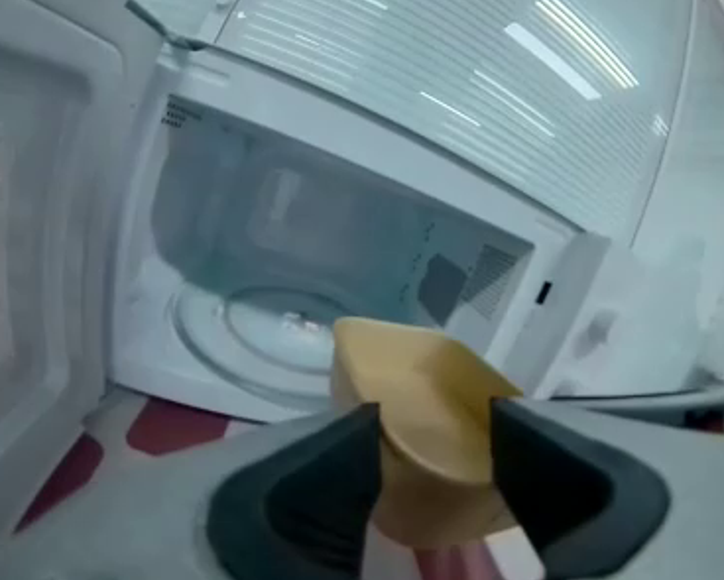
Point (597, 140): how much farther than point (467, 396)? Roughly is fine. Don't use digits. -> Three hundred forty-two millimetres
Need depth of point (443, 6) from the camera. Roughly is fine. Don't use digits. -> Four hundred five millimetres
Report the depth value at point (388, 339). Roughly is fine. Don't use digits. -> Two hundred seventeen millimetres
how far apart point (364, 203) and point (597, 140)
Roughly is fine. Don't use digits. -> Six hundred thirty-five millimetres
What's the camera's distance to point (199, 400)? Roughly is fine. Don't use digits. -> Two hundred twenty-three millimetres
